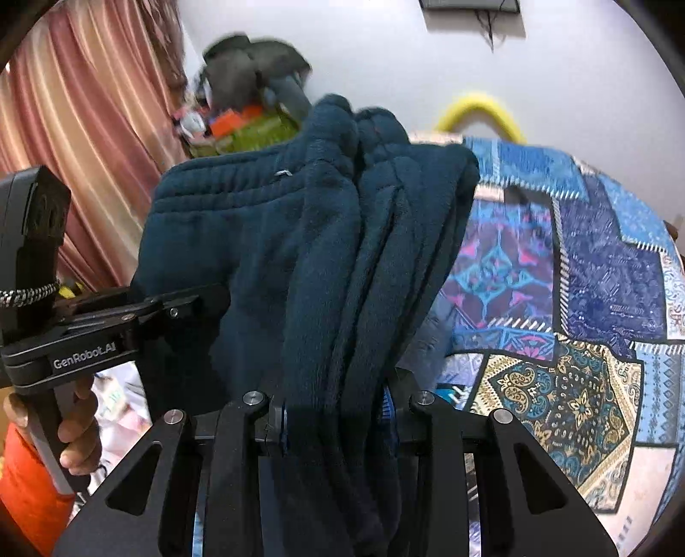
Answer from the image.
Question: So how far away from us is the spot at (x=406, y=226) in this picture? [m]
Answer: 0.087

Question: Can you measure the spot at (x=406, y=226) to the spot at (x=319, y=373)? [m]
Answer: 0.057

Question: From the camera, how far is the spot at (x=392, y=256)? [m]
Answer: 0.085

Question: Judge whether the spot at (x=397, y=453) lies more than 0.16 meters away from the camera. Reply YES or NO.
Answer: NO.

